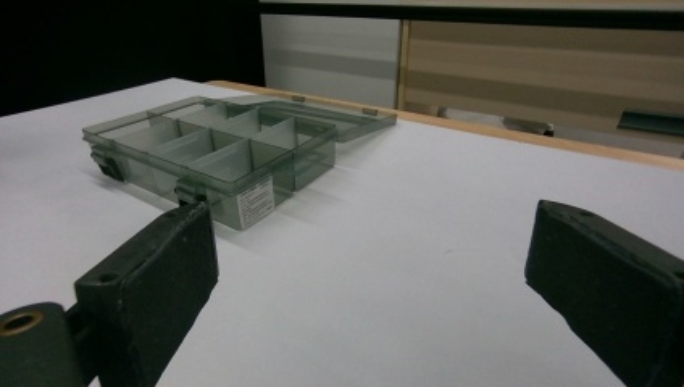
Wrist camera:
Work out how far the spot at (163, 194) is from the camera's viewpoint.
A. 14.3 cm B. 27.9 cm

B.

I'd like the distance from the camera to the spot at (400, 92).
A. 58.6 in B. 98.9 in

A.

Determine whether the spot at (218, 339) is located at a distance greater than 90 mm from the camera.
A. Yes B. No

A.

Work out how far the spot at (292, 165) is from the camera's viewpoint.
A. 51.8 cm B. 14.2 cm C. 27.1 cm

C.

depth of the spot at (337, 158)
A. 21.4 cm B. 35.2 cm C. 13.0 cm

B.

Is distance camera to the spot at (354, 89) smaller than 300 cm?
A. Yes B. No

A.

